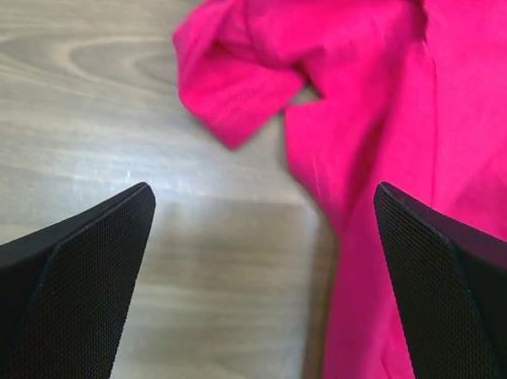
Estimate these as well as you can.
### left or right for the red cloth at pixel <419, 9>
Right

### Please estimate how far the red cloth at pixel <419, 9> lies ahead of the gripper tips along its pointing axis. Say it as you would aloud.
Twelve centimetres

